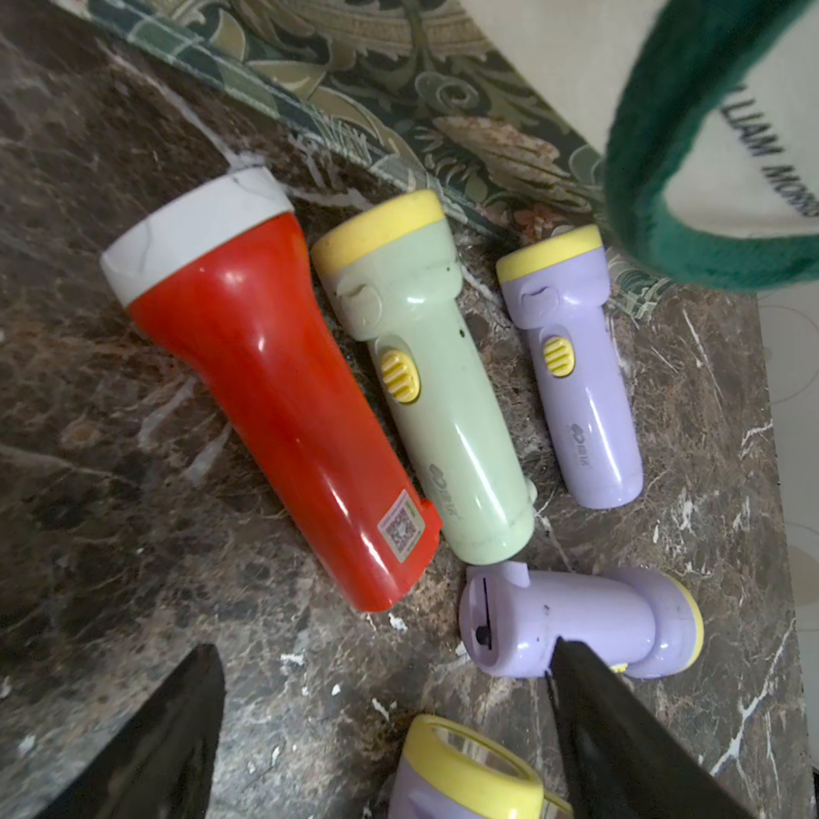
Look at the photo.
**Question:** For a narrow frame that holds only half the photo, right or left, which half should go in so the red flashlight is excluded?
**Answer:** right

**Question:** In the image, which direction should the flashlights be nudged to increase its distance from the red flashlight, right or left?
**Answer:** right

